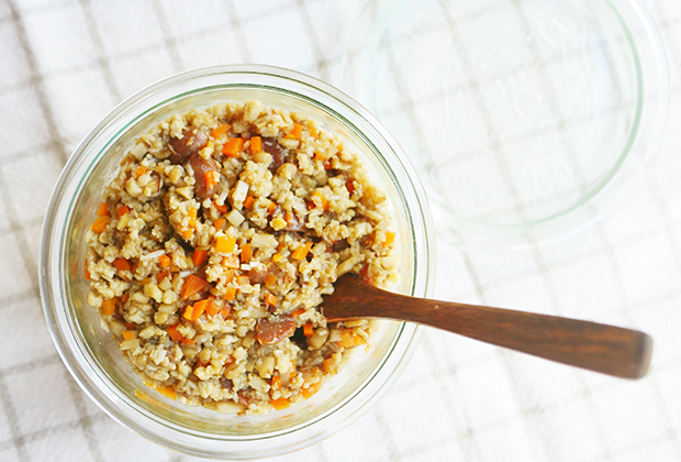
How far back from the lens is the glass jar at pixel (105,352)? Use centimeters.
24.1 centimeters.

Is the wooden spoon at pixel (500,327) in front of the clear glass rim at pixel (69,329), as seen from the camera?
Yes.

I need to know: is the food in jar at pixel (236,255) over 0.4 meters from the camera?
No.

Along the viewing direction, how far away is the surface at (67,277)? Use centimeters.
24.0 centimeters.

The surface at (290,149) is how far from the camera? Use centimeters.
23.2 centimeters.

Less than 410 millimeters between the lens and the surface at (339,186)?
Yes.

